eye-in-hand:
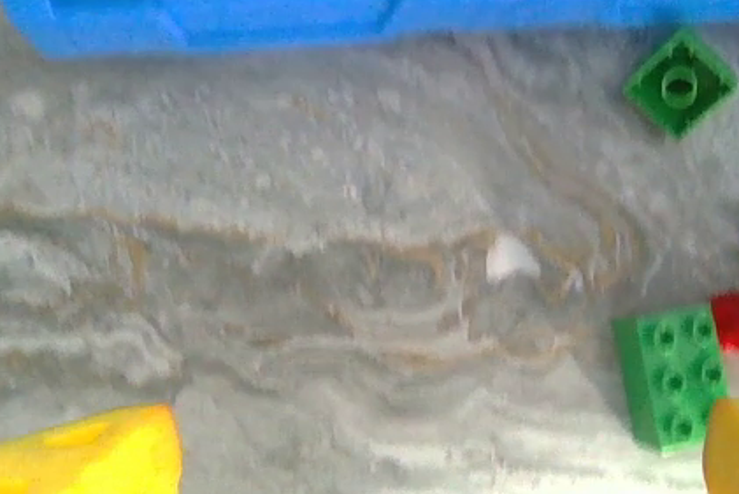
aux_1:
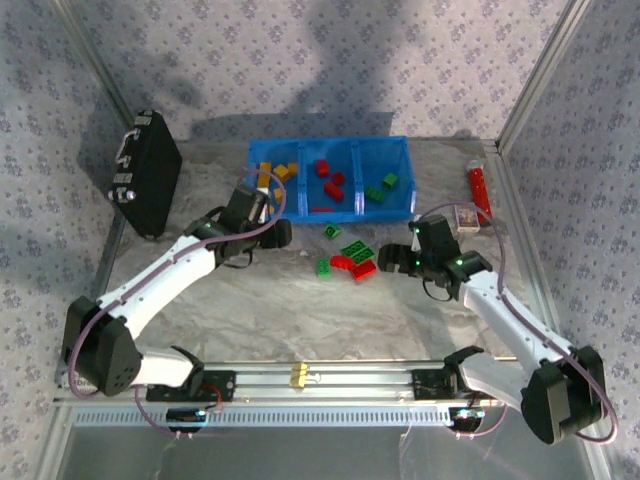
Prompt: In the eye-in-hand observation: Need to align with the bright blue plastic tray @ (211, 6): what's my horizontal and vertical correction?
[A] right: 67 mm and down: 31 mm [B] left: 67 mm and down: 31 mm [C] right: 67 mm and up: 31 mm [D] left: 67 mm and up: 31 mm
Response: [D] left: 67 mm and up: 31 mm

